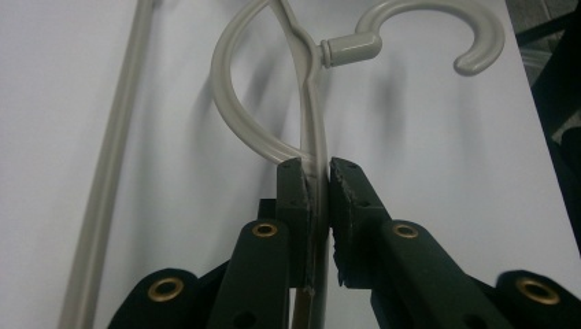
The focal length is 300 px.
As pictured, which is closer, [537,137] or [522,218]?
[522,218]

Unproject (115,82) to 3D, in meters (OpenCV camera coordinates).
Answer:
(-0.110, -0.052, 0.186)

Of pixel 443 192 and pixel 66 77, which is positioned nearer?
pixel 443 192

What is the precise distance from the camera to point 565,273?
14.6cm

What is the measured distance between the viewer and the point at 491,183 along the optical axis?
0.169 m

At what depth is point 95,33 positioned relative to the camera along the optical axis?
20.7 cm

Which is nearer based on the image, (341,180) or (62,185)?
(341,180)

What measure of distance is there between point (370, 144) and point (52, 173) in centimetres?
17.4

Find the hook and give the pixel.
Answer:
(491, 37)

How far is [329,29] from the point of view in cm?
22.6

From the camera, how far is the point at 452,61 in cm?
21.8

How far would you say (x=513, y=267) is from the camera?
5.75 inches

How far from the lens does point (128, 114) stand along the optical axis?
0.175 meters

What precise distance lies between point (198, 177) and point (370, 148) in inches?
3.90

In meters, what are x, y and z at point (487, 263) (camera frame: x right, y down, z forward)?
(0.097, 0.049, 0.146)

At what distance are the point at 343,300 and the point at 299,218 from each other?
75 millimetres

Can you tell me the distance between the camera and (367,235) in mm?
75

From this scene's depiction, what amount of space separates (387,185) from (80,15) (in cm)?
24.5
